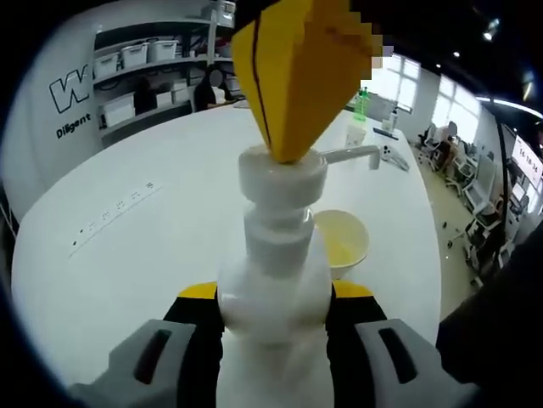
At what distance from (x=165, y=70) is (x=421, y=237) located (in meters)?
3.165

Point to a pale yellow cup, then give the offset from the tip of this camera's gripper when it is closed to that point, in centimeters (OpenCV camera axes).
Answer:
(342, 240), offset (7.8, -1.0, 6.7)

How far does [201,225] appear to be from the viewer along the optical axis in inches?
10.58

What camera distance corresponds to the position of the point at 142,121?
66.94 inches

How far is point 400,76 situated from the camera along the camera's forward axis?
295.3 cm

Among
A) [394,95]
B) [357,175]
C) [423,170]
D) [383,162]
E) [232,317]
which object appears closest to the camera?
[232,317]

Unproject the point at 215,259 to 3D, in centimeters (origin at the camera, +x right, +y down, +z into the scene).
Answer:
(-8.1, 7.5, 22.5)

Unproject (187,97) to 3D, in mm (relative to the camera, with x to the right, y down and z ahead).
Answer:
(-1276, -1545, 2033)

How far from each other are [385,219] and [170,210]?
0.414 metres

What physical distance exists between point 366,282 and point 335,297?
0.167 m

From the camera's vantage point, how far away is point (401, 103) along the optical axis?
10.997 ft

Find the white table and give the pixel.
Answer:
(127, 272)

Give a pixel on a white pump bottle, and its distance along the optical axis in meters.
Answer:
[273,255], 0.071 meters

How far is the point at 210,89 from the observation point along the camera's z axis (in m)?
1.731

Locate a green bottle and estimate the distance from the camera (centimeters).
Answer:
(362, 103), 103.6 centimeters

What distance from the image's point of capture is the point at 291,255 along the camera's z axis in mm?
73

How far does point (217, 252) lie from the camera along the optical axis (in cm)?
23.4

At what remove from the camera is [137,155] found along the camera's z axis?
1.496ft

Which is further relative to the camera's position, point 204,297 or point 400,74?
point 400,74

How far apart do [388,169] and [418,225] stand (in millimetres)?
261

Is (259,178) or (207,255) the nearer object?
(259,178)
